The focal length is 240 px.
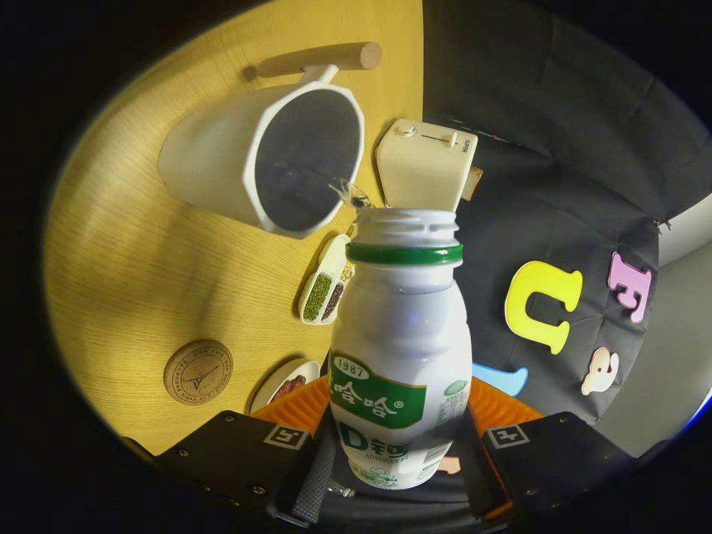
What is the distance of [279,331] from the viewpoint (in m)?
0.39

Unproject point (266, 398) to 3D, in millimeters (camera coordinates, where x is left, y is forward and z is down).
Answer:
(162, 331, 244)

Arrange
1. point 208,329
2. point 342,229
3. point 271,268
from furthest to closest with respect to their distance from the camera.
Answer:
point 342,229, point 271,268, point 208,329

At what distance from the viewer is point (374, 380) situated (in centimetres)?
7.2

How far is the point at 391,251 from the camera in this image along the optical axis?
73 mm

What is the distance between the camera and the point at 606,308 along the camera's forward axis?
23.48 inches

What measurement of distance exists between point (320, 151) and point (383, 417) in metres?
0.19

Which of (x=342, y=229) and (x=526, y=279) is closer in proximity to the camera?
(x=342, y=229)

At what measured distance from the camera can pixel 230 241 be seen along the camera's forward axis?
239 millimetres

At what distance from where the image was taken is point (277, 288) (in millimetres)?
354

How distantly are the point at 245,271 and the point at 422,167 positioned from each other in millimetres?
413

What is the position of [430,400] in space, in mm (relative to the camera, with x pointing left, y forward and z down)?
(-24, 71, 54)

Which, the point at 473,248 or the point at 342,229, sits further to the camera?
the point at 473,248

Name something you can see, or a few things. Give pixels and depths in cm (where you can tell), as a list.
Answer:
- small dish (287, 384): 39.7 cm
- cup (268, 167)
- bottle (398, 334): 7.2 cm

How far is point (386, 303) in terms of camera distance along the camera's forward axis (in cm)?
7.5

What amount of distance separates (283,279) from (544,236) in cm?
90.8

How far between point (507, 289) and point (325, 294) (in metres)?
0.61

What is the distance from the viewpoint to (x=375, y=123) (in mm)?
440
